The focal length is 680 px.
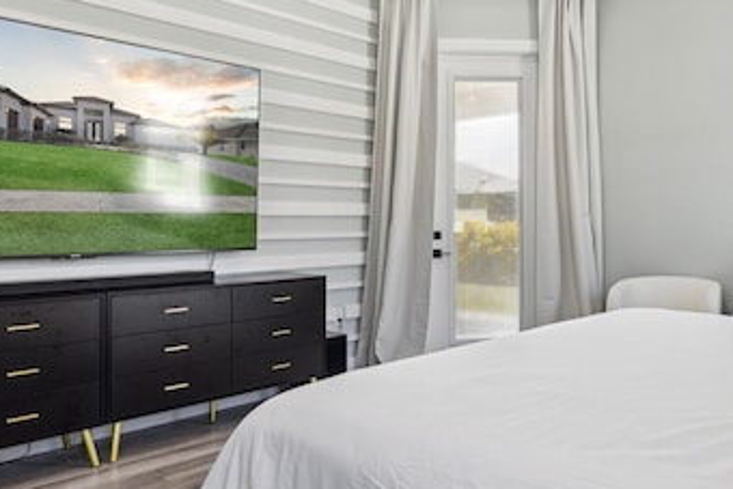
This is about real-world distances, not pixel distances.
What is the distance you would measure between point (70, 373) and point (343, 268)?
1821 mm

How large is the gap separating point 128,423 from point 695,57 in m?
3.72

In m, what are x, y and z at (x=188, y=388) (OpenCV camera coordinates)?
(-0.78, 0.65, 3.29)

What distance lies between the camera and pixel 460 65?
446 centimetres

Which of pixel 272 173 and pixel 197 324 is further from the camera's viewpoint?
pixel 272 173

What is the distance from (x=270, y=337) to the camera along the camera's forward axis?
3560mm

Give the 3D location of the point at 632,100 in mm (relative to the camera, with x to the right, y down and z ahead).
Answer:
(1714, -934, 4115)

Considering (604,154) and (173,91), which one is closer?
(173,91)

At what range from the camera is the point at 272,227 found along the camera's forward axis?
4024 mm

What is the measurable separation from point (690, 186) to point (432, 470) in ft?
11.2

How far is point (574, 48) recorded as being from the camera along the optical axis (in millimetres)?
4201

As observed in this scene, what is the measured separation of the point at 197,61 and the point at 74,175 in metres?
0.83

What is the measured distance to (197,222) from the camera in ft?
11.8

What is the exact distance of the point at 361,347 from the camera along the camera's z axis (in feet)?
14.5

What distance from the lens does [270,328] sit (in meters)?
3.56

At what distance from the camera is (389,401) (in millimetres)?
1319

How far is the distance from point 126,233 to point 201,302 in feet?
1.54

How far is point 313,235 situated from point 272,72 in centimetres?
98

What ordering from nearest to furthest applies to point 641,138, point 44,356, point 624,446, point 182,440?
point 624,446
point 44,356
point 182,440
point 641,138

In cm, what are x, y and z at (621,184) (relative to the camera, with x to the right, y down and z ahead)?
(167, -40, 419)

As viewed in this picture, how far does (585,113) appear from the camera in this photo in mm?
4208

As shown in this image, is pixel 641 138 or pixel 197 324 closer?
pixel 197 324

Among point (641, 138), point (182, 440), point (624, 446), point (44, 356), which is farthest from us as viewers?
point (641, 138)
